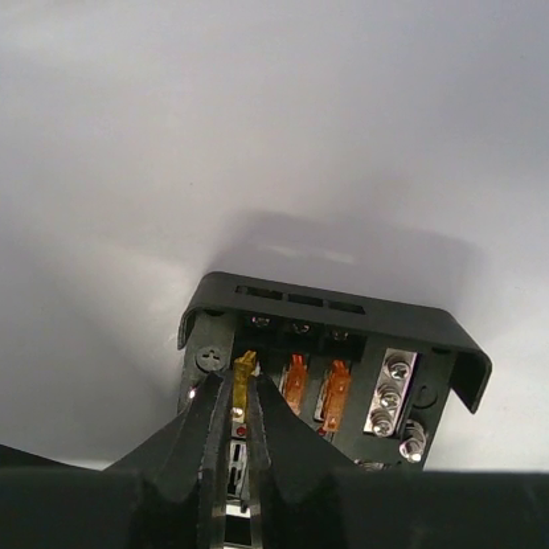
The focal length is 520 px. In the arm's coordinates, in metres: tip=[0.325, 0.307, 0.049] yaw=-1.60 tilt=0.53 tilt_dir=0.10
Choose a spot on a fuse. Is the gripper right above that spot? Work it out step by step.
Fuse: pixel (295, 373)
Where the gripper would land: (232, 370)
Offset right in the picture ≈ 0.019 m
Offset up in the picture ≈ 0.000 m
Picture right, in the arm's axes = (cos(yaw), sin(yaw)) = (cos(-1.60), sin(-1.60)) = (-0.029, -1.000)
Picture up, in the arm's axes = (-sin(yaw), cos(yaw)) = (1.000, -0.029)
Move = offset right × picture right + offset up × picture up = 0.019 × (-0.029, -1.000) + 0.000 × (1.000, -0.029) = (-0.001, -0.019) m
New position = tip + move = (0.325, 0.307) + (-0.001, -0.019) = (0.324, 0.288) m
Length of the move = √((-0.001)² + (-0.019)²) = 0.019 m
Lined up (within 0.02 m)? 0.019 < 0.02, so yes
